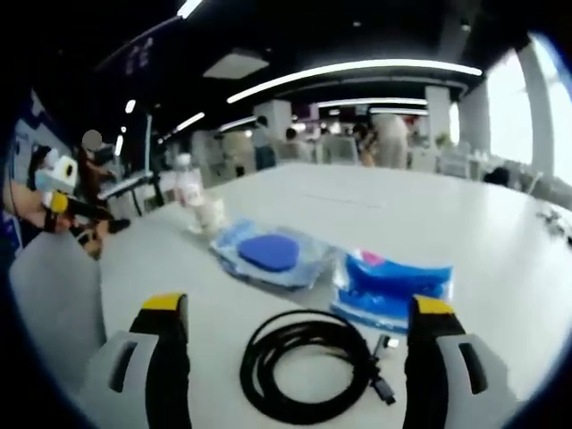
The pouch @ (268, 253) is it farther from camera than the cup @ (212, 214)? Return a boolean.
False

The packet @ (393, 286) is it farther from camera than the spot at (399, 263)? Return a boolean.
False

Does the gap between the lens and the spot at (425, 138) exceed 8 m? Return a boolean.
False

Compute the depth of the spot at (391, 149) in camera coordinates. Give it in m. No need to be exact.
It's 2.23 m away.

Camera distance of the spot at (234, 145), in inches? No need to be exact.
Depth: 187 in.

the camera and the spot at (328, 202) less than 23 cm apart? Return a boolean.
False

